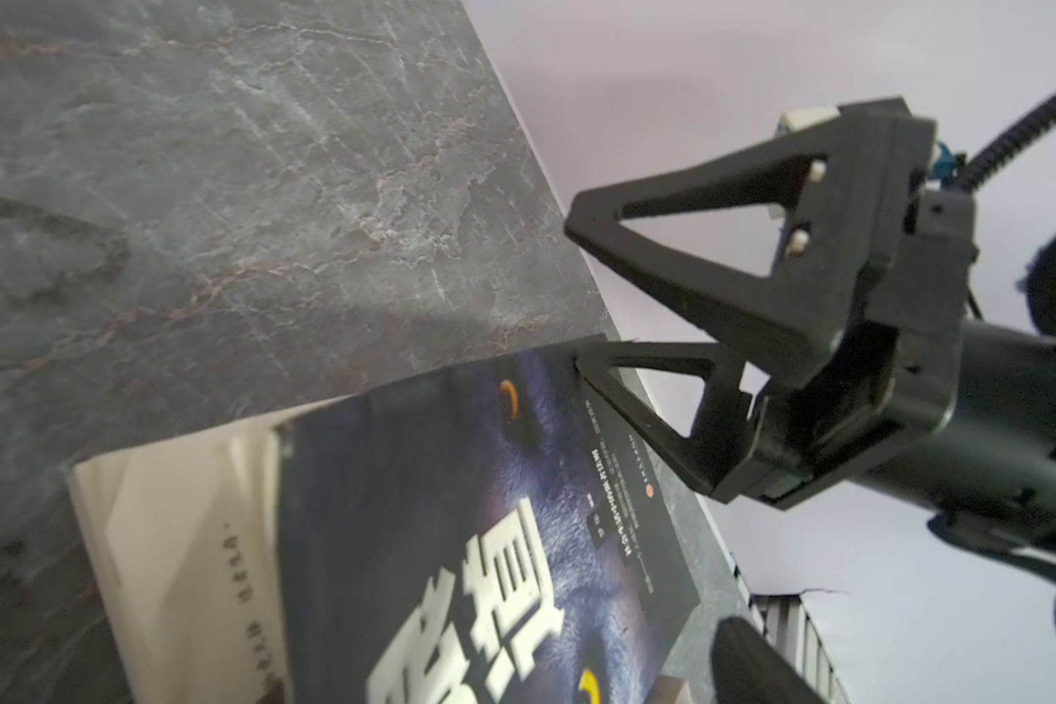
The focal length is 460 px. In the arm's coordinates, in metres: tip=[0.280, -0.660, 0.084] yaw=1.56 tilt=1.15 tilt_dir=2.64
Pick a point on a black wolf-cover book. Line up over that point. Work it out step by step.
Black wolf-cover book: at (488, 588)
Going straight down, the gripper lands at: (376, 650)
Gap right in the picture ≈ 0.023 m
Gap up in the picture ≈ 0.015 m
Picture right, in the arm's axes = (cos(yaw), sin(yaw)) = (cos(1.56), sin(1.56)) = (0.011, 1.000)
Picture up, in the arm's axes = (-sin(yaw), cos(yaw)) = (-1.000, 0.011)
Move = gap right × picture right + gap up × picture up = 0.023 × (0.011, 1.000) + 0.015 × (-1.000, 0.011) = (-0.015, 0.023) m
New position = tip + move = (0.280, -0.660) + (-0.015, 0.023) = (0.265, -0.637) m
Length of the move = √((-0.015)² + 0.023²) = 0.027 m
Lined up before the move (within 0.02 m)? 0.027 ≥ 0.02, so no
